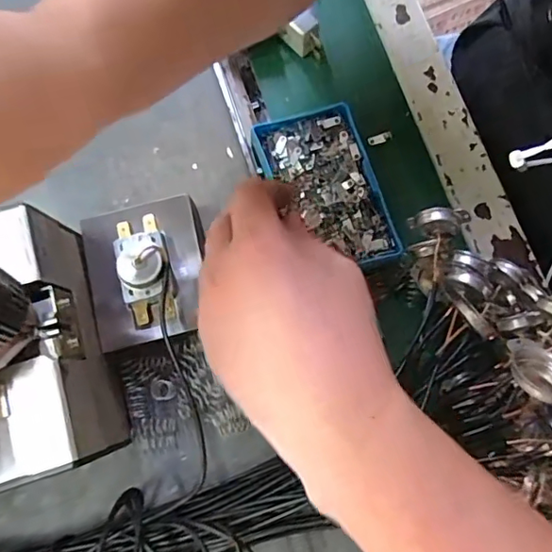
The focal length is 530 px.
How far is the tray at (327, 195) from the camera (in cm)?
36.1
